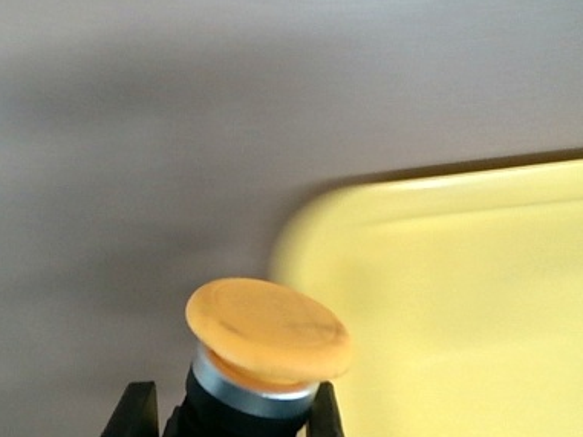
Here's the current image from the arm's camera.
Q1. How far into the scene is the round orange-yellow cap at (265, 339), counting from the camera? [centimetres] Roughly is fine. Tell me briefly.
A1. 13 centimetres or so.

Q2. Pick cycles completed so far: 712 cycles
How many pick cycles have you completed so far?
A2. 712 cycles

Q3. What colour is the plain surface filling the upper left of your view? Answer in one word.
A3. Grey

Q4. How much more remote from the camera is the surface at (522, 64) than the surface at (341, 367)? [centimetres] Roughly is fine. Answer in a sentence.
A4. It's 9 centimetres farther away.

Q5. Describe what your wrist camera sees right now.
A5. A round orange-yellow cap on a dark body with a silvery band is at the bottom of the view, between the dark tips of my gripper. Behind it on the right is part of a yellow tray-like object with a rounded corner. The rest of the view is a plain grey surface, and the picture is somewhat blurry.

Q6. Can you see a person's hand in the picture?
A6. No, no hand is visible.

